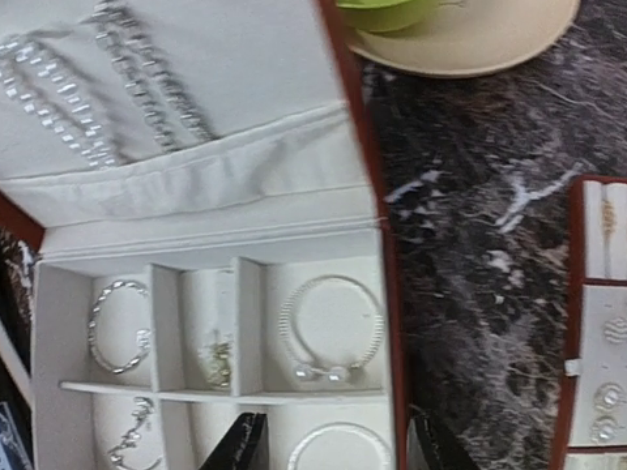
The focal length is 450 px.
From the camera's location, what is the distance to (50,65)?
148 millimetres

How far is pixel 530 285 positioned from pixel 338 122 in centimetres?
15.0

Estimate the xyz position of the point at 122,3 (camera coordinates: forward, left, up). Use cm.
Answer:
(12.6, 6.5, 7.6)

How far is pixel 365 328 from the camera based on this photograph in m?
0.251

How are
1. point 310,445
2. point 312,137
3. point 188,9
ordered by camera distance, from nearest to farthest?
point 188,9 → point 312,137 → point 310,445

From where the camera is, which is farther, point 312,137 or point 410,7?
point 410,7

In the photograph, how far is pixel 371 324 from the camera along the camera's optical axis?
0.824 ft

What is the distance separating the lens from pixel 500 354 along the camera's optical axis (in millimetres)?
232

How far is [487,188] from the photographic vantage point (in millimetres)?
256

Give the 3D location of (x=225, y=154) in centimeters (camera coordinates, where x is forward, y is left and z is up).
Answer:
(19.2, 3.9, 3.5)

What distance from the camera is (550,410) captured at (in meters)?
0.216

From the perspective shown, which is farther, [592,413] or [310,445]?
[310,445]

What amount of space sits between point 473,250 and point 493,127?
8.1 centimetres

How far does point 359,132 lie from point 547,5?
20.1cm

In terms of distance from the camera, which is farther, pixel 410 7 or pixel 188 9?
pixel 410 7

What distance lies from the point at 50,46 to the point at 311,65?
0.101 metres

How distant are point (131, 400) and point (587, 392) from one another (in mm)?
283

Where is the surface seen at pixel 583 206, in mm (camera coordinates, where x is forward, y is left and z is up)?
(218, -150, 14)

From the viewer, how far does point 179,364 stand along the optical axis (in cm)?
26.9

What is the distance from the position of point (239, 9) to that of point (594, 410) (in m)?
0.245

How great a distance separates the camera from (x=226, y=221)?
0.750 ft

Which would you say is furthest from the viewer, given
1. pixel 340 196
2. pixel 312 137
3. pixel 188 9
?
pixel 340 196

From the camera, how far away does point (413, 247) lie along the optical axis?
260 millimetres
